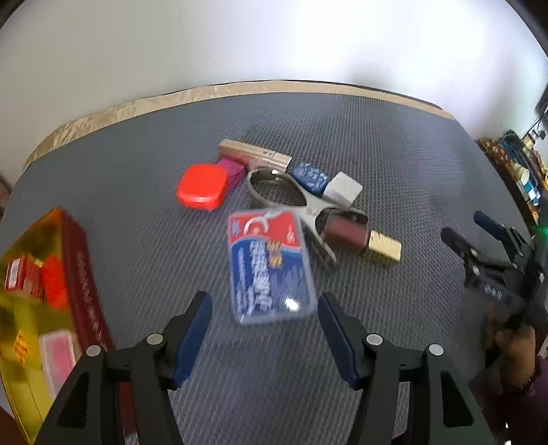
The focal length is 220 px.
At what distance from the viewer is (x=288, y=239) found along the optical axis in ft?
0.61

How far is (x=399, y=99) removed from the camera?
430 millimetres

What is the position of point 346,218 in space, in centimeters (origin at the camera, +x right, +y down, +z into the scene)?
(7.5, -0.5, 22.5)

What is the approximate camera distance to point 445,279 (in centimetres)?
19.9

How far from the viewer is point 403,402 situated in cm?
13.4

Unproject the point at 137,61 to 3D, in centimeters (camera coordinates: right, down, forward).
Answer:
(-24.9, -30.8, 27.8)

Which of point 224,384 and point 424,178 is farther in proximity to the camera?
point 424,178

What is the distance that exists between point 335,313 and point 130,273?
0.659ft

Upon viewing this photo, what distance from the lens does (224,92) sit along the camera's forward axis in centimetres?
36.0

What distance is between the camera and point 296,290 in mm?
166

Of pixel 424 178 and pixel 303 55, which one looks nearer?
pixel 424 178

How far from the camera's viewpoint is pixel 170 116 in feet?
1.05

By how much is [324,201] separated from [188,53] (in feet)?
1.19

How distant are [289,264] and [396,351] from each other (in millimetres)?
118

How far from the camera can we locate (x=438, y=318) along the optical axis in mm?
175

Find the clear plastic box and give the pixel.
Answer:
[269,266]

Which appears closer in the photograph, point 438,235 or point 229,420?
point 229,420

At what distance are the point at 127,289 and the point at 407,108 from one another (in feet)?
2.02
